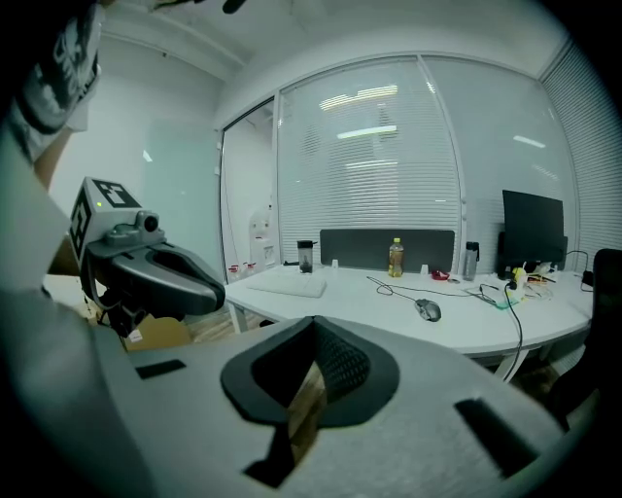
Which is farther from the spot the photo was taken from, the spot at pixel (238, 137) or the spot at pixel (333, 201)?
=> The spot at pixel (238, 137)
Need the closer of the spot at pixel (364, 300) and the spot at pixel (332, 165) to the camera.
=> The spot at pixel (364, 300)
What is the Euclidean distance between the spot at pixel (332, 165) and the spot at pixel (383, 322)? Use millimetres.
=> Approx. 948 mm
Looking at this photo, is the spot at pixel (383, 322) or the spot at pixel (332, 232) farther from where the picture was taken?
=> The spot at pixel (332, 232)
What is the true 3D distance from the spot at pixel (238, 137) to the spot at pixel (364, 300)? Use millimetres.
=> Approx. 2873 mm
How far does the camera sit from the spot at pixel (423, 129)? Use millimetres.
=> Approx. 628 mm
